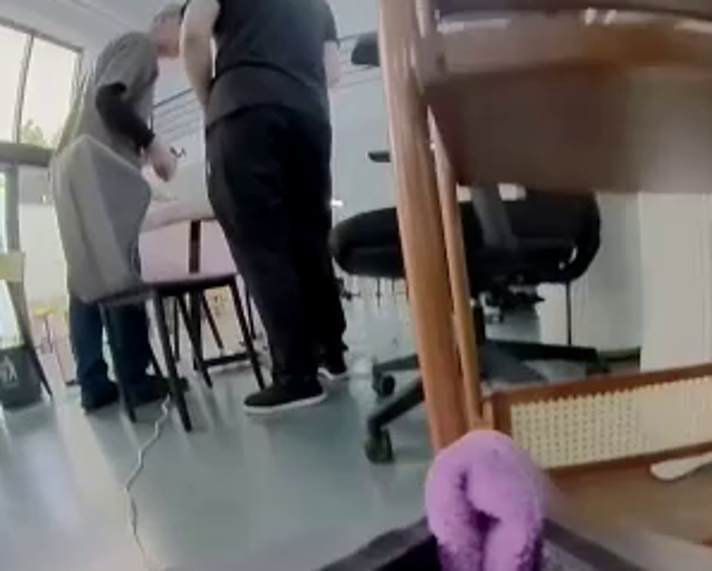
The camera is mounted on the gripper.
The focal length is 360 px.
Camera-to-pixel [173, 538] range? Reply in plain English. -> 48.8cm from the camera.
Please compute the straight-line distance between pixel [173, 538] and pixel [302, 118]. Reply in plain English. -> They're about 92.9cm apart.
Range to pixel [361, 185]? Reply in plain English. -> It's 486.8cm away.
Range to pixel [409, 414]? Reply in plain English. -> It's roughly 78.4cm from the lens.
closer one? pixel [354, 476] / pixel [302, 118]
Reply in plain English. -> Pixel [354, 476] is closer.
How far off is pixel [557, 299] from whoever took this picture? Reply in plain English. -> It's roughly 94.5cm from the lens.
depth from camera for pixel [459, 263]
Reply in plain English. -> 36.2cm from the camera.
